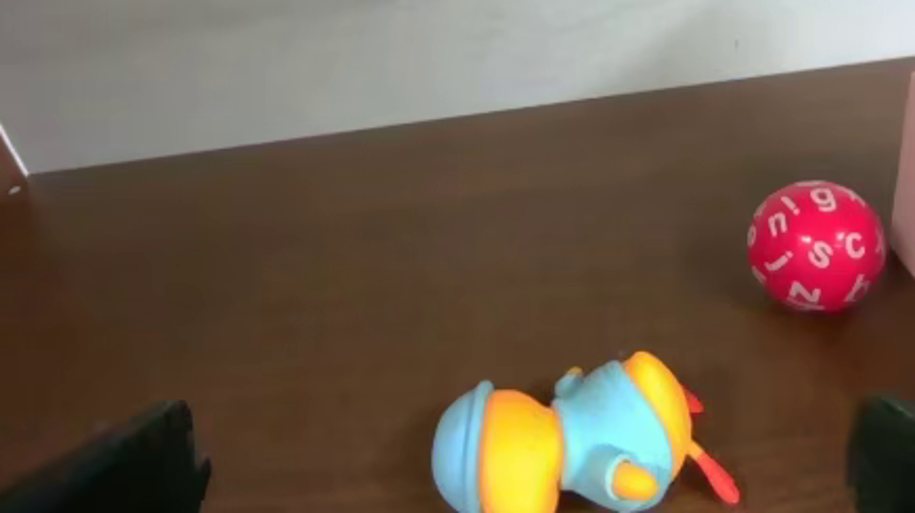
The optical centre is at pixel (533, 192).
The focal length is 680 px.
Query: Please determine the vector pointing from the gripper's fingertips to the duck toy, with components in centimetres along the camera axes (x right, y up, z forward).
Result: (1.6, -6.0, 15.7)
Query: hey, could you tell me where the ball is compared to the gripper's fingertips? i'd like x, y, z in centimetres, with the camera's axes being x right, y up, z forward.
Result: (13.4, 0.9, 22.2)
